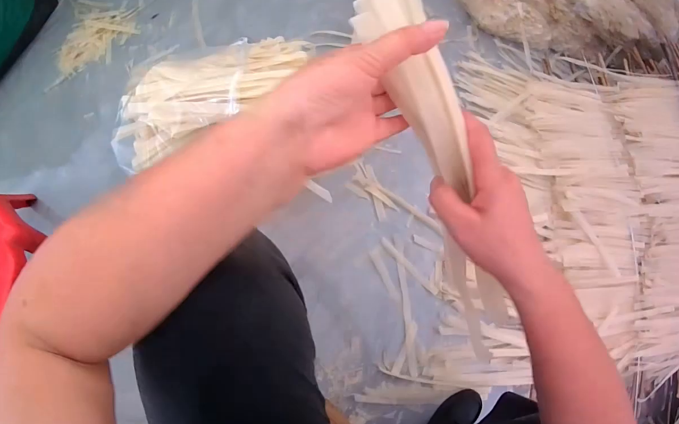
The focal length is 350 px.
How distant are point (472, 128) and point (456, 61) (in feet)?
2.768

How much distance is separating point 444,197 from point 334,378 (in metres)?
0.538

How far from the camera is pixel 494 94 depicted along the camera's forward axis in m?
0.939

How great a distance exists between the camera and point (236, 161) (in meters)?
0.178

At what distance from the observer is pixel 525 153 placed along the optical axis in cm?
85.9

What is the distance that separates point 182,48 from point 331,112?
2.851 feet

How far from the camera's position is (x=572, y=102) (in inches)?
34.71

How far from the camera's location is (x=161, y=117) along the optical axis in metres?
0.502

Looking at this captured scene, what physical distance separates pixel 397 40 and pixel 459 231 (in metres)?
0.145

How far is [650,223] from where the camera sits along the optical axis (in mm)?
732

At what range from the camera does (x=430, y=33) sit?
190 mm

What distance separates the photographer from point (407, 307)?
0.730m

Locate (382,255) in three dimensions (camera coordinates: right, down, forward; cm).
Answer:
(9.4, 9.5, 76.0)

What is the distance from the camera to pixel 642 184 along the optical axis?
0.756m

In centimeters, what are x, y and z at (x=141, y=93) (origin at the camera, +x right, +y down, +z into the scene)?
(-32.0, -20.2, 48.3)

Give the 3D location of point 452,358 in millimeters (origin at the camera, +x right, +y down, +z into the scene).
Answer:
(253, 321, 695)

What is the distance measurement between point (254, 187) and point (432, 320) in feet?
2.121
